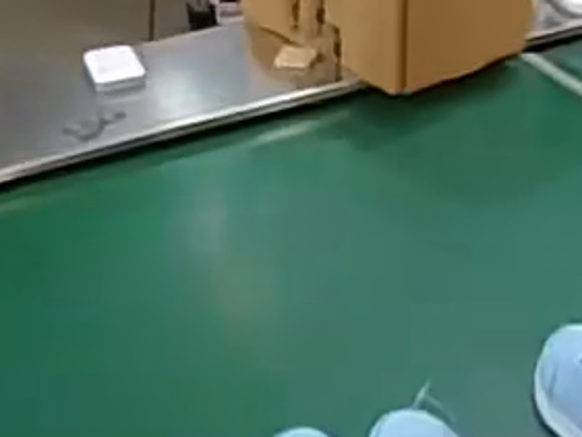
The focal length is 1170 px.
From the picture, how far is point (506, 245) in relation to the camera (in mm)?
1188

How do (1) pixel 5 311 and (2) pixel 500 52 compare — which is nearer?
(1) pixel 5 311

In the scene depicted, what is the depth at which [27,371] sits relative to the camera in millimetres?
1172

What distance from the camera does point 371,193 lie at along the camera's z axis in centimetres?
123.5

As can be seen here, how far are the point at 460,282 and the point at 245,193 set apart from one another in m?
0.245

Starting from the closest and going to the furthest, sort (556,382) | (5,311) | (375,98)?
(556,382)
(5,311)
(375,98)

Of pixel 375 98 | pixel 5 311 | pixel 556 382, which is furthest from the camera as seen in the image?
pixel 375 98

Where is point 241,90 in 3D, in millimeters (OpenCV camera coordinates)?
(-57, -148, 1368)

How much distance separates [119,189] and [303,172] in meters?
0.194

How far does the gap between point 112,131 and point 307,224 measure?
0.759 feet

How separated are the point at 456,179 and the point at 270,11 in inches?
12.90

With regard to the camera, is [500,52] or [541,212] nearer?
[541,212]

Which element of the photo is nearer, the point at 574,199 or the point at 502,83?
the point at 574,199

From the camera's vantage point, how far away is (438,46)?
1.255 metres

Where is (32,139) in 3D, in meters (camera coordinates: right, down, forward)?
(-0.266, -0.081, 1.221)

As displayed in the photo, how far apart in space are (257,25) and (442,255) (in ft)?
1.303

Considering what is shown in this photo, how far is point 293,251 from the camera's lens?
122.8 centimetres

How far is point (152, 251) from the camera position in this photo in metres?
1.219

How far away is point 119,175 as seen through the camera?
1.240 m

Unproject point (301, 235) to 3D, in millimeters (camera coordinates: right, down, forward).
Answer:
(11, 17, 1232)

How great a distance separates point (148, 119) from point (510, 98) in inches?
15.55

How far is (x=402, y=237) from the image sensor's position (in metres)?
1.214

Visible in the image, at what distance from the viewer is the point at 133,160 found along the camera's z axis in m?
1.265
